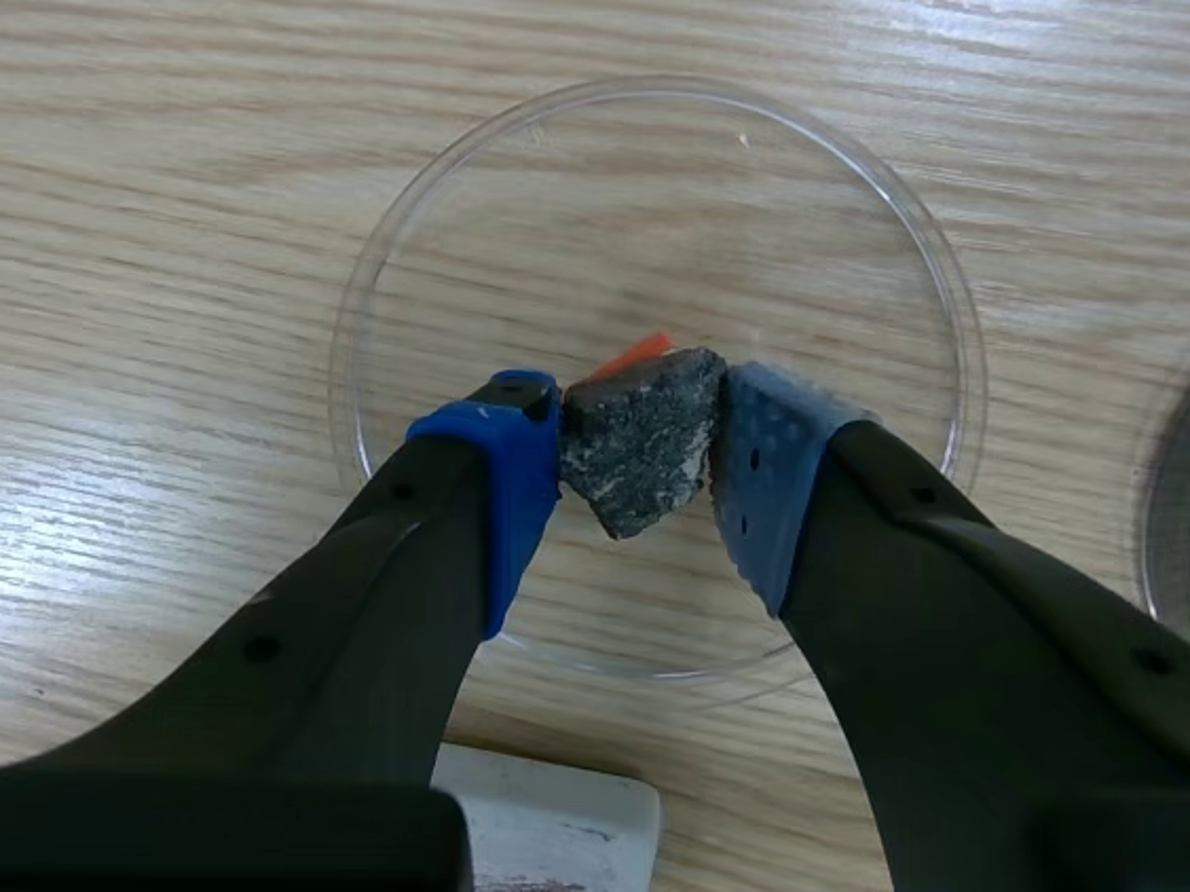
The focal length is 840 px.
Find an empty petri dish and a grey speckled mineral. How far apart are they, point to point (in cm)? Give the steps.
Empty petri dish: pixel (683, 197), depth ≈ 12.0 cm
Grey speckled mineral: pixel (637, 447), depth ≈ 13.1 cm
Offset in the image plane ≈ 3.7 cm
Depth offset = 13.1 - 12.0 = 1.1 cm
Distance = sqrt(offset in the image plane^2 + depth offset^2) = sqrt(3.7^2 + 1.1^2) = 3.9 cm
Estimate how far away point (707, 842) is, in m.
0.144
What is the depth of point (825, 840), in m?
0.142
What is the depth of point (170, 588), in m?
0.145
